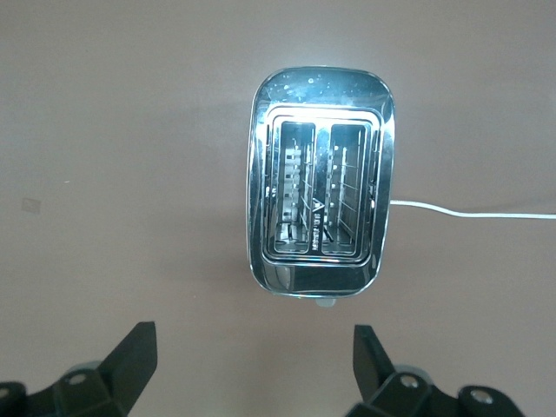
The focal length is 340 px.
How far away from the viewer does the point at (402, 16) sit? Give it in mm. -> It's 499 mm away.
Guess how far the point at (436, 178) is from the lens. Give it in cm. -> Roughly 53.7 cm.
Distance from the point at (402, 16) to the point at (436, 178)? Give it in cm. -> Around 25.1 cm.
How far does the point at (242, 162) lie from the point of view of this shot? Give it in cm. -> I'd say 53.2 cm.
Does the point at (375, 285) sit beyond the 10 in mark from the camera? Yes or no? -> Yes
